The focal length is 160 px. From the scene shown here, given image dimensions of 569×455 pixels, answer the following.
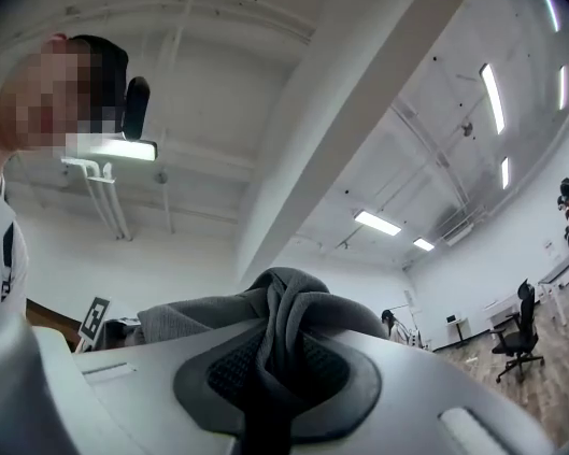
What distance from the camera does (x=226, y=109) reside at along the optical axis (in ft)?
5.313

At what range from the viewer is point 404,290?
424.0 centimetres

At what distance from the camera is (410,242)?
165.79 inches

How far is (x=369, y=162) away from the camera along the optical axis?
7.646 feet

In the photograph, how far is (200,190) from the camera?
2.300 m

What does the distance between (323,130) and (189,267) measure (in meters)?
2.541

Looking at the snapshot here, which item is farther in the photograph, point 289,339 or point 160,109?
point 160,109

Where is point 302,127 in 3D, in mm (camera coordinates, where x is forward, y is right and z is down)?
(1022, 126, -689)

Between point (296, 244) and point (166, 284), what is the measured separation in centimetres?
241.4

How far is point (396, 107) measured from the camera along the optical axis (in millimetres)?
1622

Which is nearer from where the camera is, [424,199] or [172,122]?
[172,122]

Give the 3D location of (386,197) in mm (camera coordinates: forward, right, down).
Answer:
(2877, 2003, -609)

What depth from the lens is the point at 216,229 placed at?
2704 millimetres

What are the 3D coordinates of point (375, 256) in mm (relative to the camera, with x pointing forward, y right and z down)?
(4262, 2629, 812)

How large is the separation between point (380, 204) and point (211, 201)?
10.403 ft

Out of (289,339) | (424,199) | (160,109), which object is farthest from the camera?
(424,199)

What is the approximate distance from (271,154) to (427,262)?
568.6 cm

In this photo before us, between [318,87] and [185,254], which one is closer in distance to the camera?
[318,87]

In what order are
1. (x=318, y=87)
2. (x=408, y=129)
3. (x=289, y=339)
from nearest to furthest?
(x=289, y=339), (x=318, y=87), (x=408, y=129)

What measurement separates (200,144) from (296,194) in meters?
1.687

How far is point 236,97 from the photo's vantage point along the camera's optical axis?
60.72 inches

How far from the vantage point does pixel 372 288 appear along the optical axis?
3.710 metres

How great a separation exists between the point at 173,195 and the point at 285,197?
2.138 m
